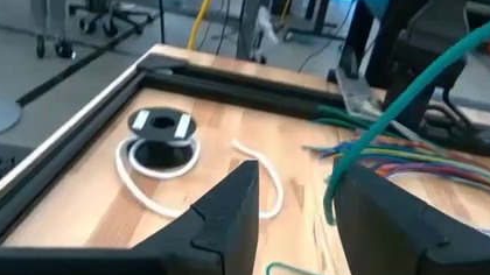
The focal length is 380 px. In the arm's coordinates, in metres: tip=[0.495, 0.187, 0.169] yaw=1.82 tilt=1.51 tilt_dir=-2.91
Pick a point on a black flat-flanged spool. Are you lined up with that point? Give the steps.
Black flat-flanged spool: at (160, 125)
Where the gripper would land if lowered straight down: below the image
Offset right in the image ≈ -0.094 m
Offset up in the image ≈ 0.253 m
Image right, in the arm's axes = (cos(yaw), sin(yaw)) = (cos(1.82), sin(1.82)) = (-0.247, 0.969)
Image up, in the arm's axes = (-sin(yaw), cos(yaw)) = (-0.969, -0.247)
Move = offset right · image right + offset up · image up = -0.094 · (-0.247, 0.969) + 0.253 · (-0.969, -0.247) = (-0.222, -0.154) m
New position = tip + move = (0.495, 0.187) + (-0.222, -0.154) = (0.273, 0.033) m
Distance to move = √((-0.222)² + (-0.154)²) = 0.270 m
Lined up (within 0.02 m)? 0.270 ≥ 0.02, so no
